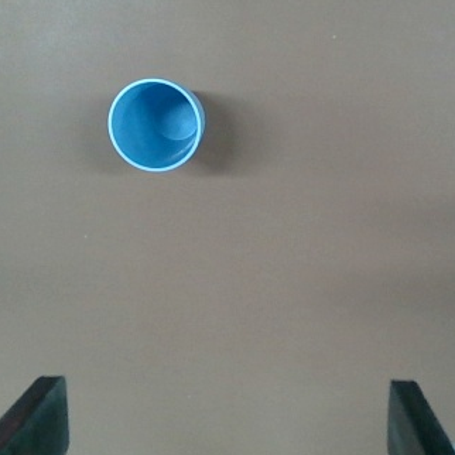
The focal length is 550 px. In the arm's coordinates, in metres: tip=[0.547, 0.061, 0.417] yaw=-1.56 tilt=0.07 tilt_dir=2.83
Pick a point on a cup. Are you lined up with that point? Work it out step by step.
Cup: pixel (157, 120)
Spot straight below the gripper: (263, 179)
Offset right in the picture ≈ -0.108 m
Offset up in the picture ≈ 0.063 m
Picture right, in the arm's axes = (cos(yaw), sin(yaw)) = (cos(-1.56), sin(-1.56)) = (0.011, -1.000)
Picture up, in the arm's axes = (-sin(yaw), cos(yaw)) = (1.000, 0.011)
Move = offset right * picture right + offset up * picture up = -0.108 * (0.011, -1.000) + 0.063 * (1.000, 0.011) = (0.062, 0.109) m
Target = tip + move = (0.547, 0.061) + (0.062, 0.109) = (0.609, 0.170) m
Distance to move = sqrt(0.062^2 + 0.109^2) = 0.125 m
Lined up (within 0.02 m)? 0.125 >= 0.02, so no
